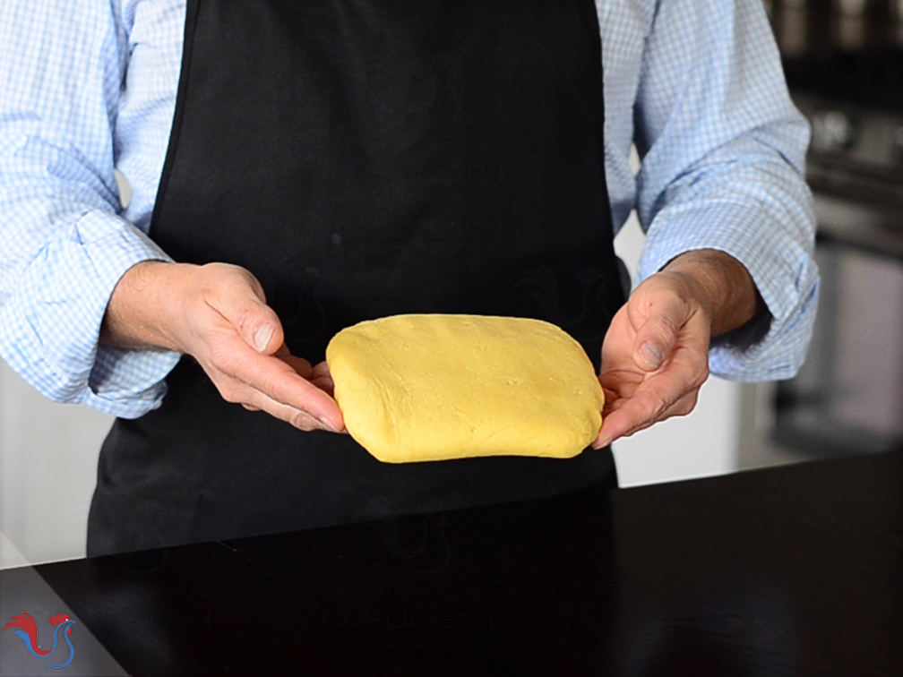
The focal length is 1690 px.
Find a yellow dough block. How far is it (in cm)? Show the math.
Location: (464, 388)
Edge pixels: (334, 377), (602, 397)
Size in the image = sqrt((602 - 334)^2 + (397 - 377)^2) = 269 px
Physical size ≈ 19.5 cm
Distance from the camera = focal length * physical size / size in the image = 1690 * 19.5 / 269 = 122.5 cm
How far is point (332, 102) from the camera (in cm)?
134.4
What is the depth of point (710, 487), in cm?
134.2
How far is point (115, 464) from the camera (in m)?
1.450
